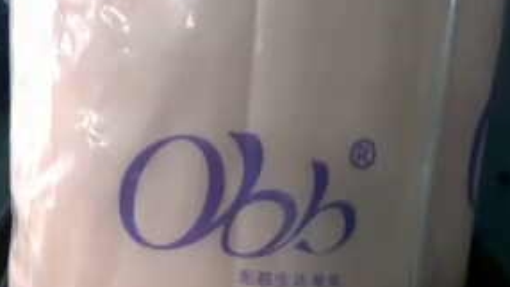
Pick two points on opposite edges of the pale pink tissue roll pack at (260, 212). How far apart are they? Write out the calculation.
Physical span ≈ 6.4 cm
Endpoints: (15, 211), (471, 213)
Apparent span = √((471 - 15)² + (213 - 211)²) = 456 px
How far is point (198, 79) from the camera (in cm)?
6.6
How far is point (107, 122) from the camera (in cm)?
6.9
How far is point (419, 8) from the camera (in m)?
0.068
